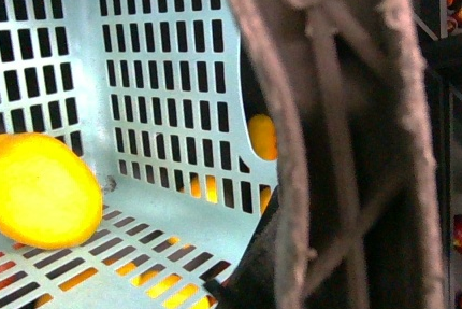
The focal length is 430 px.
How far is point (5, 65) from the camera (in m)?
0.292
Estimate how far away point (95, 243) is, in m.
0.296
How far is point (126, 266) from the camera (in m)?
0.275
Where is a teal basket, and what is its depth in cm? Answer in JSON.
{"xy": [74, 23], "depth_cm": 32.8}
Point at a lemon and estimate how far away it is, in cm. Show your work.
Location: (34, 190)
Endpoints: (18, 241), (59, 140)
Size in the image = √((59 - 18)² + (241 - 140)²) = 109 px
Real size ≈ 6.8 cm
Depth = focal length × real size / size in the image = 430 × 6.8 / 109 = 26.8 cm
